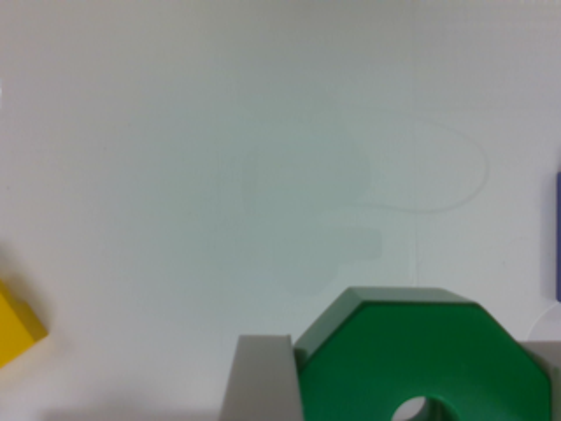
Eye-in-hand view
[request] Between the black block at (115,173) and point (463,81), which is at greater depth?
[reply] can't see any black block
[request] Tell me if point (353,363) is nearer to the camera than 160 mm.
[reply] yes
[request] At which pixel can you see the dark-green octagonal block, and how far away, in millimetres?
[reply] (421,360), 106 mm
